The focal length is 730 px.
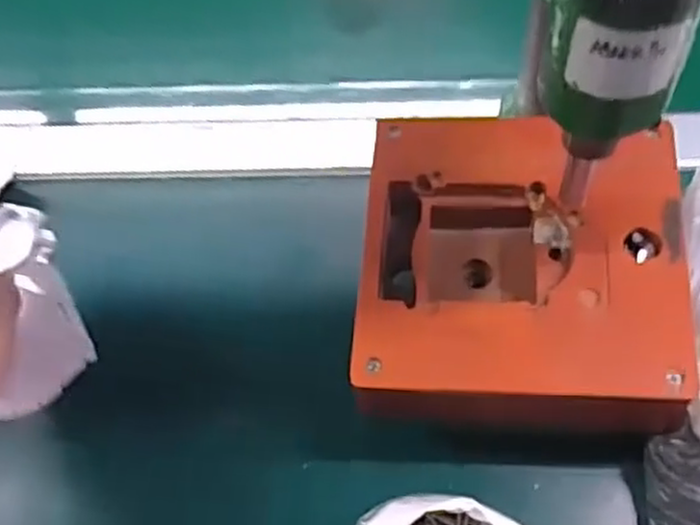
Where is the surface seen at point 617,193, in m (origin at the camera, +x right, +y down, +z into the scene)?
(0.132, -0.033, 0.351)

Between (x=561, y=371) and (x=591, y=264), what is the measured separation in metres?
0.053

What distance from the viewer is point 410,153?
375 millimetres

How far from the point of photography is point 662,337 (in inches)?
12.24

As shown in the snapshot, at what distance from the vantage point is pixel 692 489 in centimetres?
31.0

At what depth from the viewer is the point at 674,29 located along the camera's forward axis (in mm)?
212

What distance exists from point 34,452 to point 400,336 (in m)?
0.224

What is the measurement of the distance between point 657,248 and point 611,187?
39 millimetres

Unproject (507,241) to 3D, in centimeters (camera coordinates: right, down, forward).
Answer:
(8.3, -1.0, 37.3)

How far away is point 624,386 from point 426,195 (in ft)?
0.445

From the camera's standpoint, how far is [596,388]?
0.313m

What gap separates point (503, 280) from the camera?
1.205 ft

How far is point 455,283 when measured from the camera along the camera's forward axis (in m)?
0.377

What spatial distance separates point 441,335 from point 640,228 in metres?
0.110

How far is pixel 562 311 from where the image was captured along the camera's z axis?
32.4cm

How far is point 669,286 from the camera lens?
32.2cm

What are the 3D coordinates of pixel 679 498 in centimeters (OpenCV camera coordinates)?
(15.2, 10.8, 31.2)
